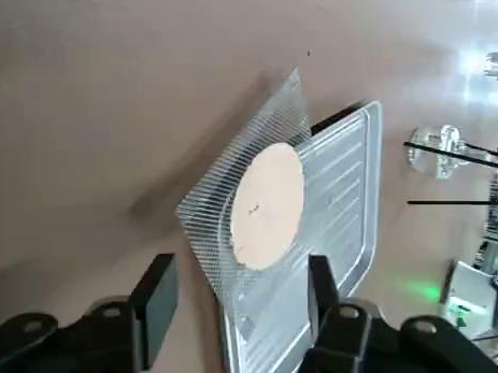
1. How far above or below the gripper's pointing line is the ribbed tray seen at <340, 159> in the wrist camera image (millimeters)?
3 millimeters up
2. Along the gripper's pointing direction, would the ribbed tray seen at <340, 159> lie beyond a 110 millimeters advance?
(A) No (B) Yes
(B)
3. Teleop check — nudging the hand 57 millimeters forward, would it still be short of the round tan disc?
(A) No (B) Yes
(B)
